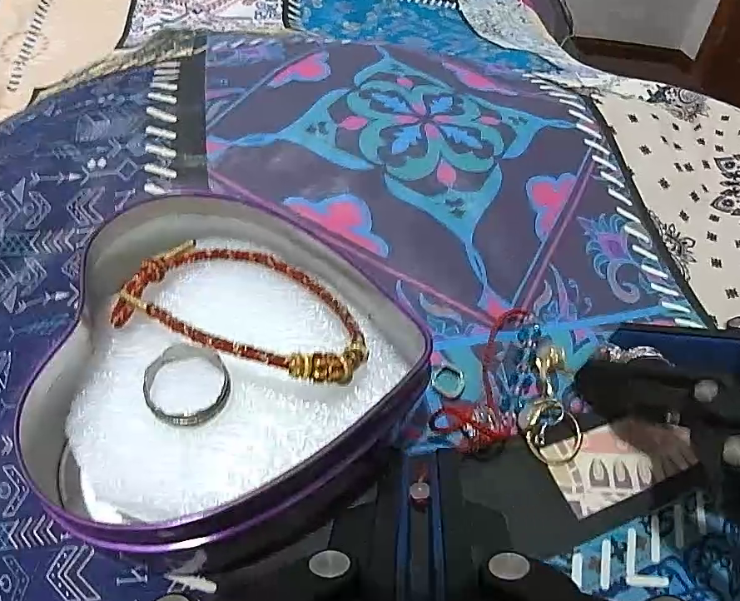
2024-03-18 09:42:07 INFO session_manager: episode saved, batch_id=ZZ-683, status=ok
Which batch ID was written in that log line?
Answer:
ZZ-683
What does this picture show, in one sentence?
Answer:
A heart-shaped container lined with white fluffy material holds a braided bracelet and a silver-coloured ring, with more jewellery lying beside it on a colourful patterned cloth and dark gripper parts at the bottom and right.
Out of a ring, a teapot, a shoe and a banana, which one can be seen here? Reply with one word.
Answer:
Ring
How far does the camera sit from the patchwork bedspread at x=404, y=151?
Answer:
20.2 centimetres
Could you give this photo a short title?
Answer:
Jewellery on patterned fabric
